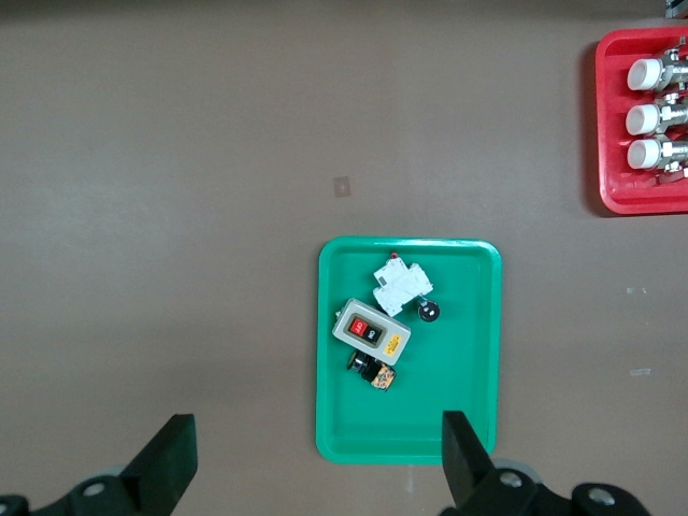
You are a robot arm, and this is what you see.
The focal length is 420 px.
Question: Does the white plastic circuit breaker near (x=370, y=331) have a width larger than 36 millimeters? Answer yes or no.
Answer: yes

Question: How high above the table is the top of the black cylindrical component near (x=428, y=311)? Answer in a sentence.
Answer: Its top is 52 millimeters up.

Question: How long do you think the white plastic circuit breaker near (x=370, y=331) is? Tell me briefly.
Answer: Looks like 101 millimeters.

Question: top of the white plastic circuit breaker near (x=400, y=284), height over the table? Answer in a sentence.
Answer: Its top is 32 millimeters up.

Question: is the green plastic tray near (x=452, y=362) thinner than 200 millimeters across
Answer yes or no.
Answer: no

